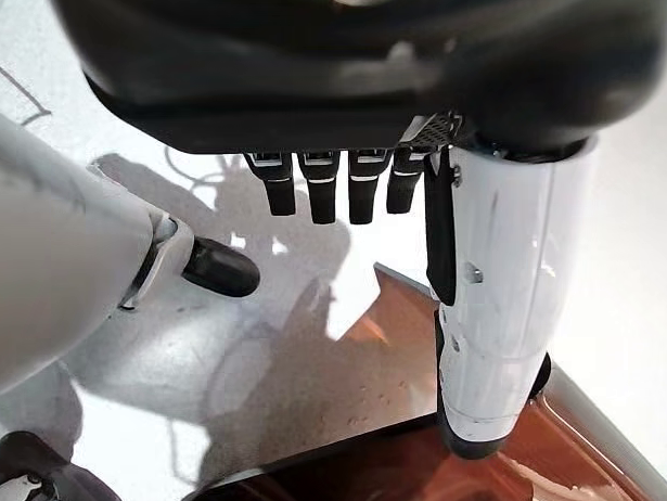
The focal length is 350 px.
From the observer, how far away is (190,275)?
428 millimetres

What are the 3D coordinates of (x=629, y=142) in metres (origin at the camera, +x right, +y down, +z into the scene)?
(0.619, -0.226, 0.720)

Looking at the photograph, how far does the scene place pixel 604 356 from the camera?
690mm

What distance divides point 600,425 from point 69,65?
64.2cm

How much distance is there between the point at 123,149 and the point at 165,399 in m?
0.328

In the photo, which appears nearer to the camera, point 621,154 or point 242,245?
point 242,245

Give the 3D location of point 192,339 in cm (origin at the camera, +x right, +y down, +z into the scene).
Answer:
(-18.8, 11.9, 47.0)

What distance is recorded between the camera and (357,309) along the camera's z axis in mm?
540

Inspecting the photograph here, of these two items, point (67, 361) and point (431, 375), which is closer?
point (67, 361)

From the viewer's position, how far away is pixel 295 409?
50.8 centimetres

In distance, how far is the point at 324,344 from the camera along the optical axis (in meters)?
0.524

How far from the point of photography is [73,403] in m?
0.431

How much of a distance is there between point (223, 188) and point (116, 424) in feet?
1.080

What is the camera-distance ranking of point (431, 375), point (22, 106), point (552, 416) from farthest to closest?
1. point (431, 375)
2. point (22, 106)
3. point (552, 416)

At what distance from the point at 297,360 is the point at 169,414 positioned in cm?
17.7

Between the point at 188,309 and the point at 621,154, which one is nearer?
the point at 188,309

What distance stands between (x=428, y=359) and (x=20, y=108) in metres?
0.656

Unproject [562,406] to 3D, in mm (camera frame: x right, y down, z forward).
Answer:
(136, 93, 208)

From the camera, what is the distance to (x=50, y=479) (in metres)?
0.396

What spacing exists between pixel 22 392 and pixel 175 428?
0.179m

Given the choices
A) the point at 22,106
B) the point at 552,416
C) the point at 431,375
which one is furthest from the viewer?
the point at 431,375

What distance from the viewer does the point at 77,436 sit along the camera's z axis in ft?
1.416

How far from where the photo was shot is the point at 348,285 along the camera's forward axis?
53.6 cm
